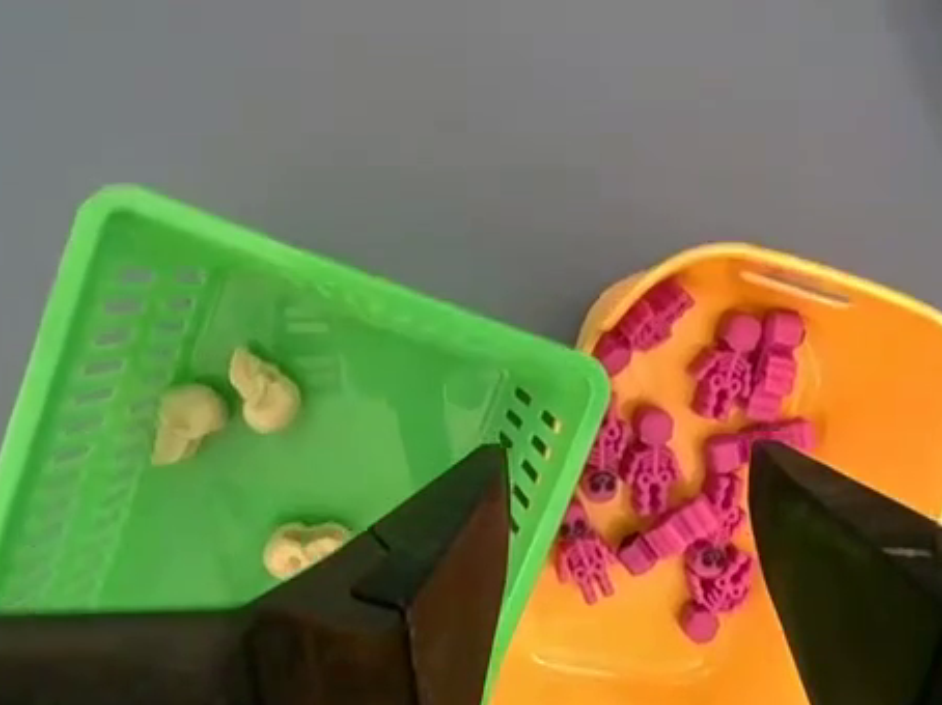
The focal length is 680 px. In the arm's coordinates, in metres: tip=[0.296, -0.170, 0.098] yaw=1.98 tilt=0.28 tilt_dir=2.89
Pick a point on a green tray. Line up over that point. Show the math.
Green tray: pixel (113, 531)
Spot straight below the gripper: (572, 425)
Gap right in the image ≈ -0.117 m
Gap up in the image ≈ -0.033 m
Image right, in the arm's axes = (cos(yaw), sin(yaw)) = (cos(1.98), sin(1.98)) = (-0.398, 0.917)
Image up, in the arm's axes = (-sin(yaw), cos(yaw)) = (-0.917, -0.398)
Move = gap right · image right + gap up · image up = -0.117 · (-0.398, 0.917) + (-0.033) · (-0.917, -0.398) = (0.077, -0.094) m
New position = tip + move = (0.296, -0.170) + (0.077, -0.094) = (0.373, -0.264) m
Length of the move = √(0.077² + (-0.094)²) = 0.122 m
Already lined up (within 0.02 m)? 0.122 ≥ 0.02, so no
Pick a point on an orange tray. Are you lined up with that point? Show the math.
Orange tray: pixel (611, 683)
Spot straight below the gripper: (572, 425)
Gap right in the image ≈ 0.023 m
Gap up in the image ≈ -0.100 m
Image right, in the arm's axes = (cos(yaw), sin(yaw)) = (cos(1.98), sin(1.98)) = (-0.398, 0.917)
Image up, in the arm's axes = (-sin(yaw), cos(yaw)) = (-0.917, -0.398)
Move = gap right · image right + gap up · image up = 0.023 · (-0.398, 0.917) + (-0.100) · (-0.917, -0.398) = (0.083, 0.061) m
New position = tip + move = (0.296, -0.170) + (0.083, 0.061) = (0.379, -0.109) m
Length of the move = √(0.083² + 0.061²) = 0.103 m
Lined up (within 0.02 m)? 0.103 ≥ 0.02, so no
